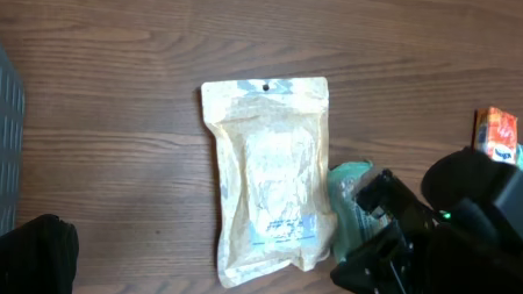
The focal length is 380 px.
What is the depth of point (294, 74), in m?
0.496
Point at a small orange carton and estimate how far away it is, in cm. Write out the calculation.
Position in the image: (495, 134)
Opposite edges: (476, 133), (516, 137)
Apparent size = sqrt((516 - 476)^2 + (137 - 133)^2) = 40 px
Real size ≈ 5.7 cm
Distance from the camera = focal length * real size / apparent size = 380 * 5.7 / 40 = 54.1 cm
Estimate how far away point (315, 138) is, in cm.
45.3
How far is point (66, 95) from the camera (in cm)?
41.8
